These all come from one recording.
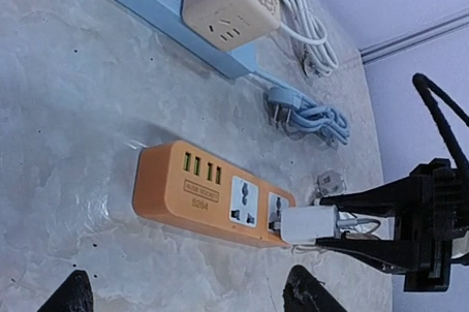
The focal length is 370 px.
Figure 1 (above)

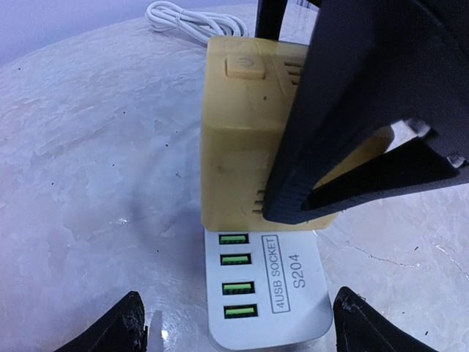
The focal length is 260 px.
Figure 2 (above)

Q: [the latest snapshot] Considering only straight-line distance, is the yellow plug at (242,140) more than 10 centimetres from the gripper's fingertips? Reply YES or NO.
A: NO
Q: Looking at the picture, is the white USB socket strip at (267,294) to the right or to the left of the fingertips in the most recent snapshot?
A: right
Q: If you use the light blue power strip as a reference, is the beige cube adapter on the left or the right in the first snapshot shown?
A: right
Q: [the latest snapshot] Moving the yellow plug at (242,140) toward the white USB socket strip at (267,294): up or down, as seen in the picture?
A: down
